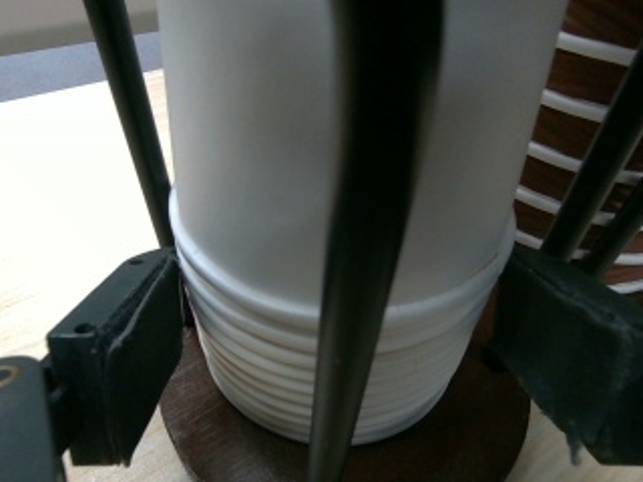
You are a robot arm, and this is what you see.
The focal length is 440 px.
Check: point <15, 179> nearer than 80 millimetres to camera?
No.
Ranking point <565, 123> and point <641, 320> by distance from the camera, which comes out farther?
The farther one is point <565, 123>.
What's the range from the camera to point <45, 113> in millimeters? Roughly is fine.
Point <45, 113> sits about 253 millimetres away.
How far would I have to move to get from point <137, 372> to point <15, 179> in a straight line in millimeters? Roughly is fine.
That's roughly 183 millimetres.
